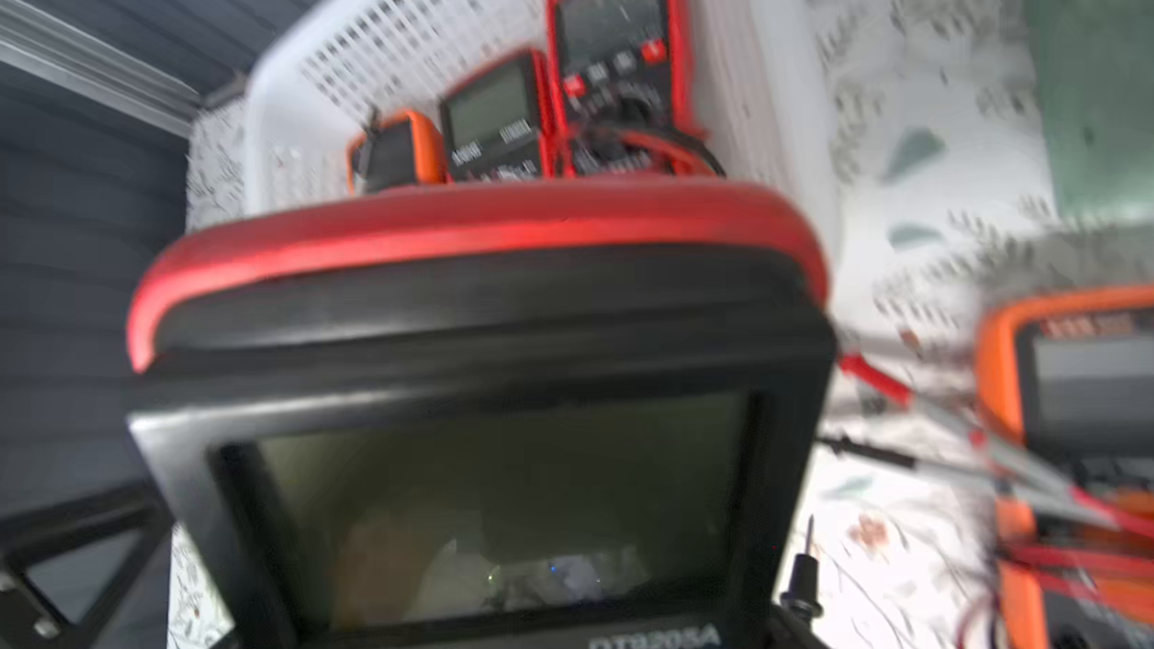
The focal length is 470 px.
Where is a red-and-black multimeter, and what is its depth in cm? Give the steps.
Position in the image: (619, 33)
Endpoints: (550, 51), (687, 38)
Span in pixels = √((687 − 550)² + (51 − 38)²) = 138 px
Physical span ≈ 8.1 cm
Distance from the camera = focal length × physical span / span in pixels = 470 × 8.1 / 138 = 27.6 cm
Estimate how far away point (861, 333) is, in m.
0.256
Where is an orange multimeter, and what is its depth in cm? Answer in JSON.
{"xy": [394, 156], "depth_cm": 36.6}
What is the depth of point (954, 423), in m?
0.207
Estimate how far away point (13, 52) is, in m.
0.477
